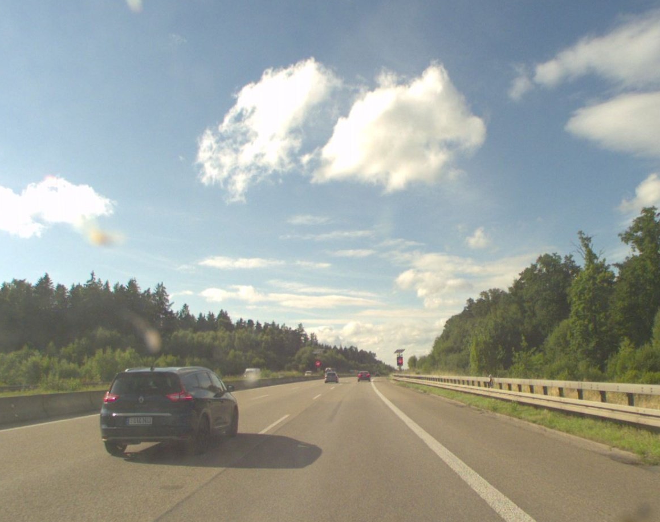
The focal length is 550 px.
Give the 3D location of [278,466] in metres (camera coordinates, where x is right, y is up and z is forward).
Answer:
(-0.83, -3.25, 8.47)

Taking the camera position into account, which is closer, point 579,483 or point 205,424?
point 579,483

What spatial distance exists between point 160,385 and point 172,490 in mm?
2153

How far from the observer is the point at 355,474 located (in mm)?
7749

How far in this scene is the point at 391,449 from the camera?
33.1ft

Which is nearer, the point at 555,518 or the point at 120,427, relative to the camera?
the point at 555,518

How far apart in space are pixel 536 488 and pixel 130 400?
5.85 m

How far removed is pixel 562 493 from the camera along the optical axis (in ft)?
20.6

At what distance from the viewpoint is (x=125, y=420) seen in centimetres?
798

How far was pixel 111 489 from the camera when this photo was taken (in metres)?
6.96

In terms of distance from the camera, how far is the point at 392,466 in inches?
331

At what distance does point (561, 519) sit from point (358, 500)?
7.28 feet

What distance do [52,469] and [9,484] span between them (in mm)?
978

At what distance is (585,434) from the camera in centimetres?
1142

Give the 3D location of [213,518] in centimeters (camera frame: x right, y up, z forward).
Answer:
(-125, -269, 552)

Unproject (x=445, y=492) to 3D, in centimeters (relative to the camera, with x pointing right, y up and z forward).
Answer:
(143, -281, 642)

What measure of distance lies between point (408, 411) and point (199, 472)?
529 inches

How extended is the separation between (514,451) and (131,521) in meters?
6.96

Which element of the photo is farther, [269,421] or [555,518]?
[269,421]

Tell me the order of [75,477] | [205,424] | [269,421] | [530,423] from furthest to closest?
[269,421]
[530,423]
[205,424]
[75,477]

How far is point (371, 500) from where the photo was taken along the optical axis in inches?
239

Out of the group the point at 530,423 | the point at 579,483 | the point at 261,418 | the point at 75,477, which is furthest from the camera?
the point at 261,418

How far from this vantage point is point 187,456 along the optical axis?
9.78 metres
